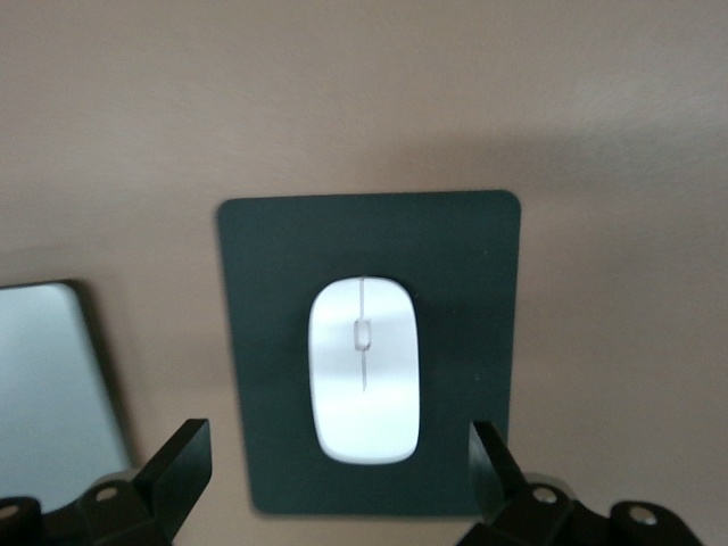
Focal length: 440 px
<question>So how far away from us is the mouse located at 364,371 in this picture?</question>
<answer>9.3 inches</answer>
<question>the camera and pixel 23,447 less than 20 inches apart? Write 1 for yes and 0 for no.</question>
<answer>1</answer>
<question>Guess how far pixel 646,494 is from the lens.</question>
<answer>10.9 inches</answer>
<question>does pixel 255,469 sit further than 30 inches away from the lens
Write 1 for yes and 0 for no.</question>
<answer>0</answer>
